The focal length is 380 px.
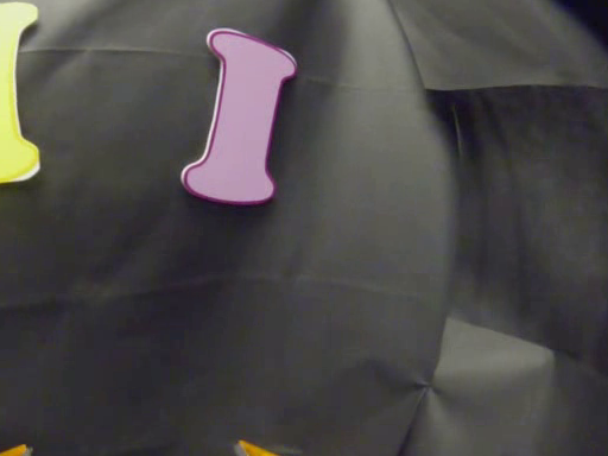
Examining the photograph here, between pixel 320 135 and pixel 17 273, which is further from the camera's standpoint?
pixel 320 135

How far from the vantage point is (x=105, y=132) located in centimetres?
40.3

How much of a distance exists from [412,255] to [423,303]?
82 mm

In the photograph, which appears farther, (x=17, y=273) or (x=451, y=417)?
(x=451, y=417)

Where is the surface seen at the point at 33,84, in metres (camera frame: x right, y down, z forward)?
(-0.282, -0.218, 0.342)

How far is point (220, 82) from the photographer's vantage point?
0.47 metres

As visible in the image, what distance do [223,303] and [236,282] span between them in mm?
40

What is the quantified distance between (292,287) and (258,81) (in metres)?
0.34

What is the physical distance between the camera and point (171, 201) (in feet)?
1.52

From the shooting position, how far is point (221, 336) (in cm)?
52.9

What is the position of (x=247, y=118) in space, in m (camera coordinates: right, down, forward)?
(-0.063, -0.171, 0.499)

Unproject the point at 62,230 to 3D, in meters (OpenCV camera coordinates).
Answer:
(-0.283, -0.005, 0.392)

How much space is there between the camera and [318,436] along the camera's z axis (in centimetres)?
57.4

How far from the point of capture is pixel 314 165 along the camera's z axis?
56.1 centimetres

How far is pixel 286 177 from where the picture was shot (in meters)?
0.55

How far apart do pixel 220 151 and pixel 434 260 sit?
35.2 centimetres

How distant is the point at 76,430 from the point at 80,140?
49.2 centimetres

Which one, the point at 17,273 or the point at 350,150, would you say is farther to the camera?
the point at 350,150

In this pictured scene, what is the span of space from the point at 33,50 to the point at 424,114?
0.54 meters

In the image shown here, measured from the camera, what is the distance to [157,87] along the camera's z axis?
16.87 inches

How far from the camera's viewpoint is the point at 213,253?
50.7cm
